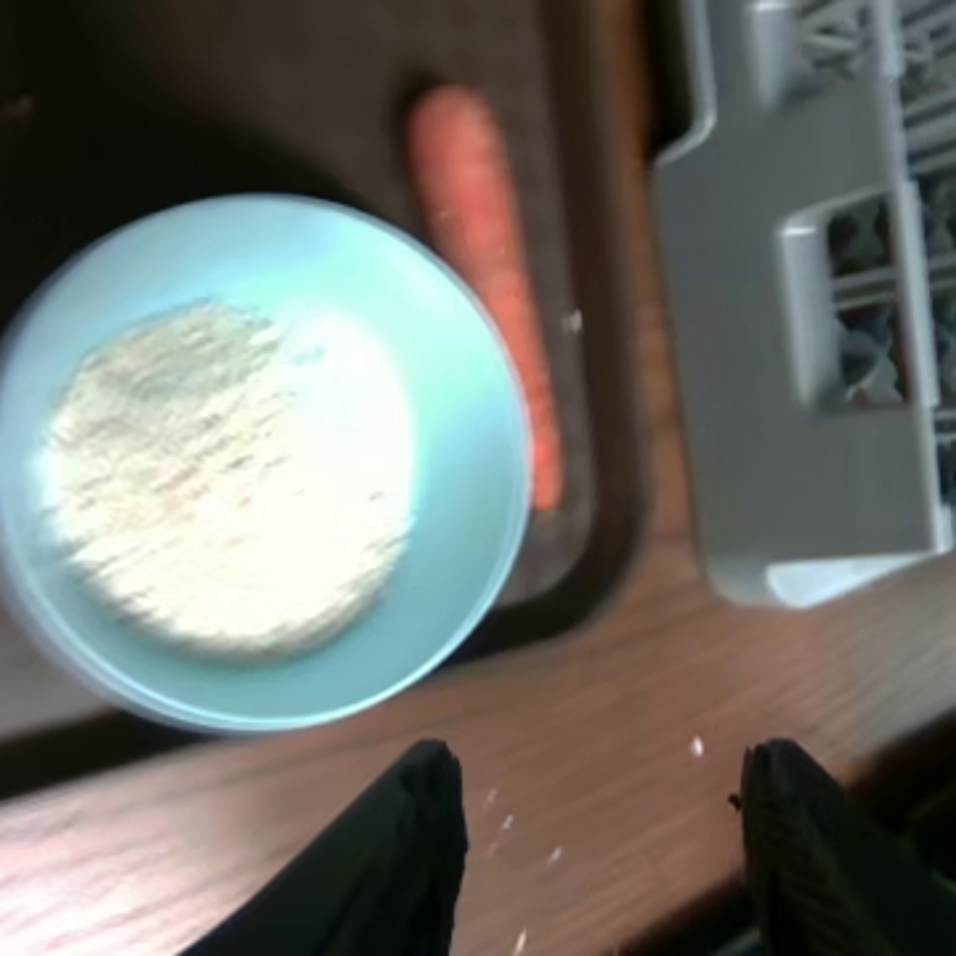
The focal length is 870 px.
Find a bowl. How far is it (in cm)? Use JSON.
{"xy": [285, 256], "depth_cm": 21.1}
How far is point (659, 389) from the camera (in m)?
0.321
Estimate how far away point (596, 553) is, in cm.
29.9
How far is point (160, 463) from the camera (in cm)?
21.0
